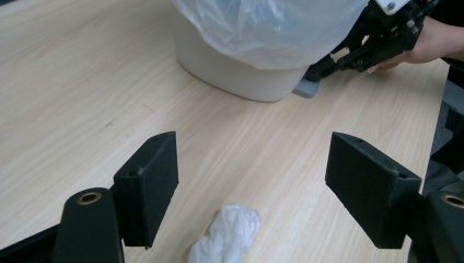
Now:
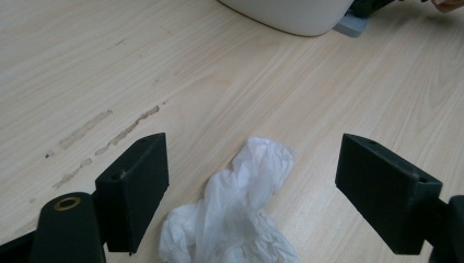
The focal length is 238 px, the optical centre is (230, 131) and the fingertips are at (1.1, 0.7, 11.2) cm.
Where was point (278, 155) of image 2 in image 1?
[247, 217]
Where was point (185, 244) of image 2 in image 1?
out of view
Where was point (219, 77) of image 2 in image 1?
[196, 149]
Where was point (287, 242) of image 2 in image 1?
out of view
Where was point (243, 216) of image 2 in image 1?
out of view
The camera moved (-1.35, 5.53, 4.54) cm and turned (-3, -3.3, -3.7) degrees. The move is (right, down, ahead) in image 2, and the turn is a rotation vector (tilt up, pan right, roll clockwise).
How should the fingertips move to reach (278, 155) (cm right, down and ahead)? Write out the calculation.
Match in image 1: (247, 217)
Lens distortion: small
With the camera's turn undone = (247, 217) rotated by (3, 3.3, 3.7) degrees = (255, 205)
Shift in y = 205 − 155 = 50 px
Pixels from centre = 205 − 131 = 74 px
Depth = (focal length × move down − pixels from centre × move ahead) / shift = (238 × 5.53 − 74 × 4.54) / 50 = (1316.14 − 335.96) / 50 = 980.18 / 50 = 19.6 cm
Right of the camera = (x − centre x) × depth / focal length = (278 − 230) × 19.6 / 238 = 4.0 cm
Down from the camera = (y − centre y) × depth / focal length = (155 − 131) × 19.6 / 238 = 2.0 cm
Offset = (right, down, depth) − fingertips = (4.0, 2.0, 19.6) − (1.1, 0.7, 11.2) = (2.9, 1.3, 8.4) cm
Between the fingers? no
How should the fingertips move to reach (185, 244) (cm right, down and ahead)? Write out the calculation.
Match in image 1: out of view, so can't triangulate
Depth ≈ 15.0 cm
Right of the camera = (x − centre x) × depth / focal length = (185 − 230) × 15.0 / 238 = -2.8 cm
Down from the camera = (y − centre y) × depth / focal length = (244 − 131) × 15.0 / 238 = 7.1 cm
Offset = (right, down, depth) − fingertips = (-2.8, 7.1, 15.0) − (1.1, 0.7, 11.2) = (-3.9, 6.4, 3.8) cm
Between the fingers? no
